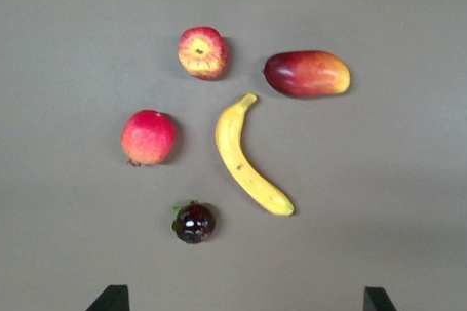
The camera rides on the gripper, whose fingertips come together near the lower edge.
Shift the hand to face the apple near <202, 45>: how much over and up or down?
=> Go 8.4 cm to the left and 18.1 cm up.
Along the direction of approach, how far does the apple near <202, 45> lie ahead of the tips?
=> 39.7 cm.
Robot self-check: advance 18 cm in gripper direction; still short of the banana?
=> Yes
